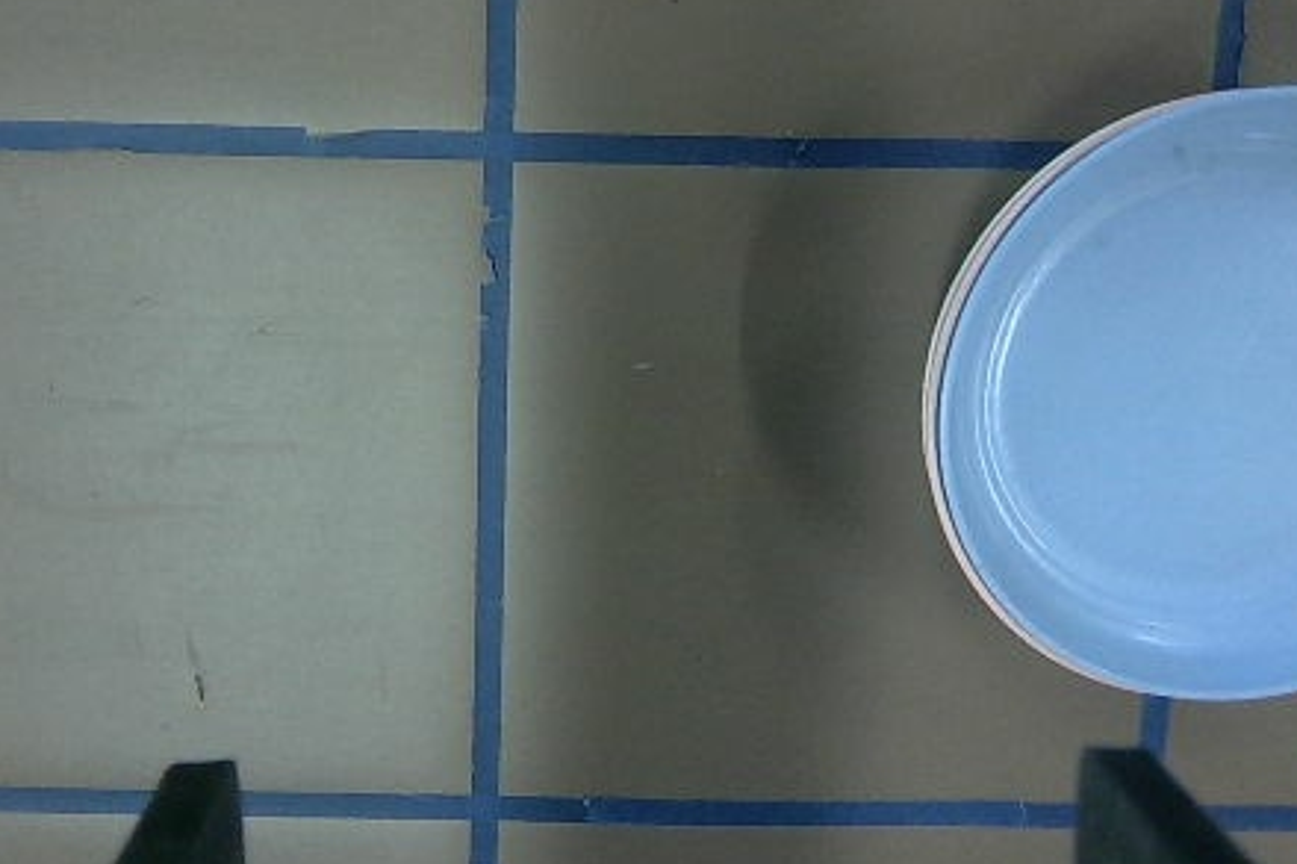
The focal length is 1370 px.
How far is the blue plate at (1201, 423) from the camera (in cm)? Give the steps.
Physical size ≈ 20.3 cm
Edge pixels: (1202, 98), (1202, 697)
Size in pixels = 697 − 98 = 599 px
Distance = focal length × physical size / size in pixels = 1370 × 20.3 / 599 = 46.4 cm
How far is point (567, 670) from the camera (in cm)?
49.2
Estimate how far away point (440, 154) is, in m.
0.46
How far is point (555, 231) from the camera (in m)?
0.47
